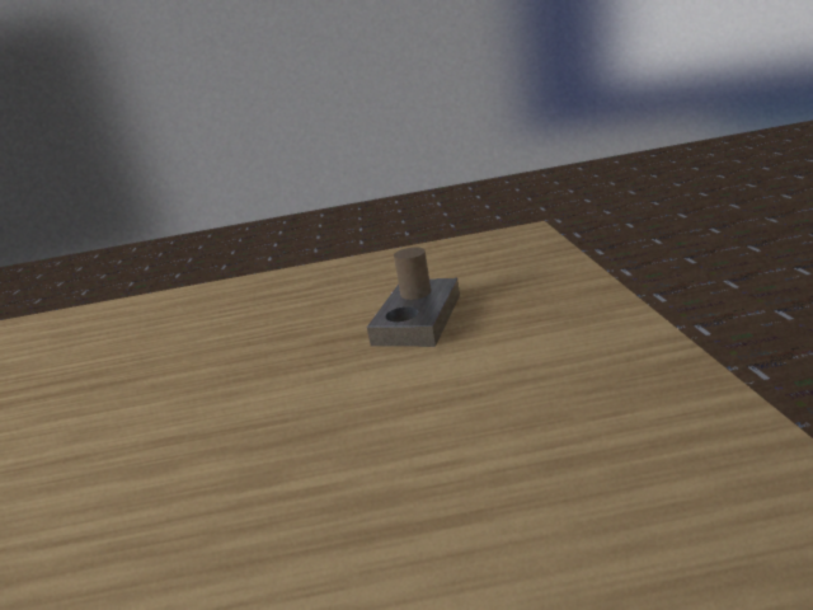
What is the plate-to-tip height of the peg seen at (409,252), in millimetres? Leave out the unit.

32

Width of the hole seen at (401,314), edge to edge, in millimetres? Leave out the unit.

23

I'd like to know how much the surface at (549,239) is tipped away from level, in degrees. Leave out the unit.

0

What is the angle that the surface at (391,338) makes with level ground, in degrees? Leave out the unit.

90

